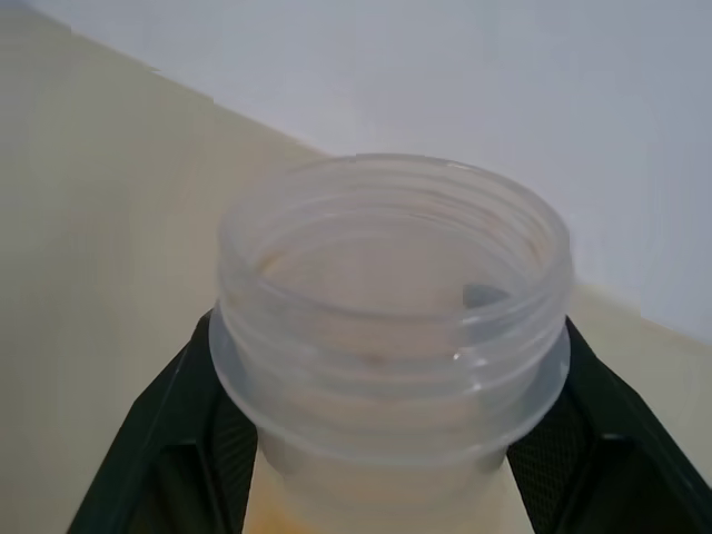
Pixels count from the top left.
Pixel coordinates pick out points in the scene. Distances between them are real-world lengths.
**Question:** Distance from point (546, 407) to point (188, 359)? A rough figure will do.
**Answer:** Roughly 6 cm

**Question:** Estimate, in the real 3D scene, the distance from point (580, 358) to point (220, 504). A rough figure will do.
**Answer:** Roughly 6 cm

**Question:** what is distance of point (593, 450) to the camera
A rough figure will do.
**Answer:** Roughly 6 cm

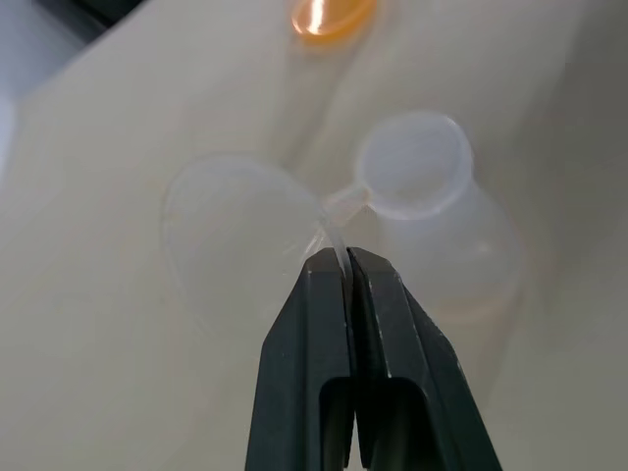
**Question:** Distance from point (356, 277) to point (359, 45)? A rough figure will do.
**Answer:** Roughly 31 cm

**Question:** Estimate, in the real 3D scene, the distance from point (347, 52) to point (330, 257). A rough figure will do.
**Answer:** Roughly 30 cm

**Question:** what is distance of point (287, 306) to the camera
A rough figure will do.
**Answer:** Roughly 7 cm

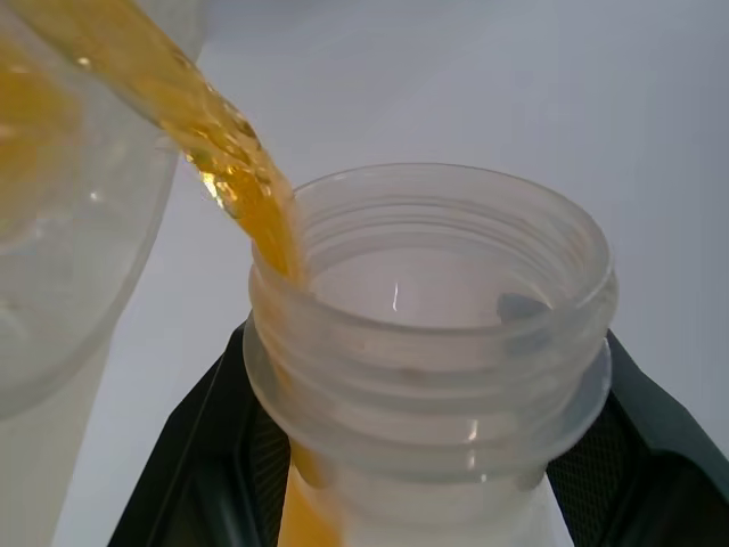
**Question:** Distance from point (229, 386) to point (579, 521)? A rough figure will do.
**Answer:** Roughly 6 cm

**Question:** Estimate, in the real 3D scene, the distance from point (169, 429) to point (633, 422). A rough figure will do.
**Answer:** Roughly 7 cm

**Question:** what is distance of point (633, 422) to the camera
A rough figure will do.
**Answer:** Roughly 6 cm

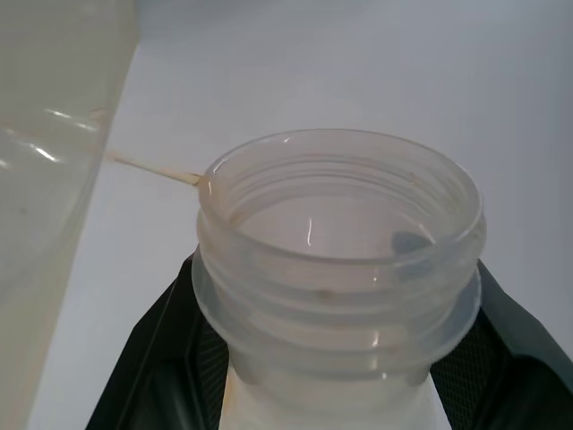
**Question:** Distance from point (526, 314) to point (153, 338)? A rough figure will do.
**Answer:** Roughly 7 cm

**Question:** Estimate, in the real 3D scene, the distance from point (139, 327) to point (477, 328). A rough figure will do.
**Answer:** Roughly 6 cm

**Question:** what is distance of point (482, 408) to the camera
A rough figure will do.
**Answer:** Roughly 6 cm

